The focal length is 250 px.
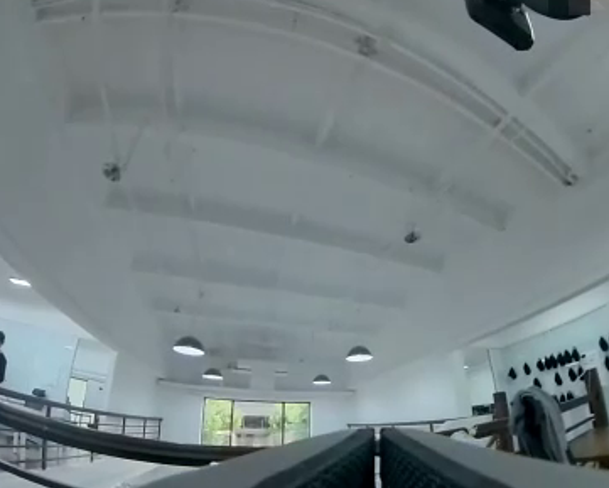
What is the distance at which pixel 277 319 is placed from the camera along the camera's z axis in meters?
5.740

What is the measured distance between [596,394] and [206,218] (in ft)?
17.899

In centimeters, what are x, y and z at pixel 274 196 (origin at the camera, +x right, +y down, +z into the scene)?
(-41.7, -64.1, 358.7)

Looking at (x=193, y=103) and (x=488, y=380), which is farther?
(x=488, y=380)

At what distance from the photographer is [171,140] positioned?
292.9 cm

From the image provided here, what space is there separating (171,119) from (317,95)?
5.117ft

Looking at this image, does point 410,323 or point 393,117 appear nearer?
point 393,117

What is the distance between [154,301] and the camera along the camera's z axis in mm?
5296

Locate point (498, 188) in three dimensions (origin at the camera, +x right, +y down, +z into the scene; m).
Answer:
(2.536, -0.892, 2.831)

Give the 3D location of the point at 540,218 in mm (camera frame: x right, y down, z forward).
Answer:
(3302, -557, 2702)

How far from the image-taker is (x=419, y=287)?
481.7cm

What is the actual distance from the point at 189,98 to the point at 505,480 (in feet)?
10.477

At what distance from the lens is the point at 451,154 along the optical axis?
8.644 ft

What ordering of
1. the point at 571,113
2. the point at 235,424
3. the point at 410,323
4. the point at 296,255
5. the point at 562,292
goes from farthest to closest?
the point at 235,424 > the point at 410,323 > the point at 296,255 > the point at 562,292 > the point at 571,113

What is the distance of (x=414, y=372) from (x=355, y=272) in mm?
2768

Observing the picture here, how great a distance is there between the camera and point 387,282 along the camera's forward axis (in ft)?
15.623

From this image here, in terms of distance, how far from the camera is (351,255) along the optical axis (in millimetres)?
4282

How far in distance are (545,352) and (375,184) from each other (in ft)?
15.666

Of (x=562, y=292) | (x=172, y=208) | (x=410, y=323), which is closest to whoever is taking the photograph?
(x=562, y=292)

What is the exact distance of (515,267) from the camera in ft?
9.692

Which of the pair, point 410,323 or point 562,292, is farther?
point 410,323

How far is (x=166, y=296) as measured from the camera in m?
5.206

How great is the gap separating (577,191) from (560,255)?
0.935 metres
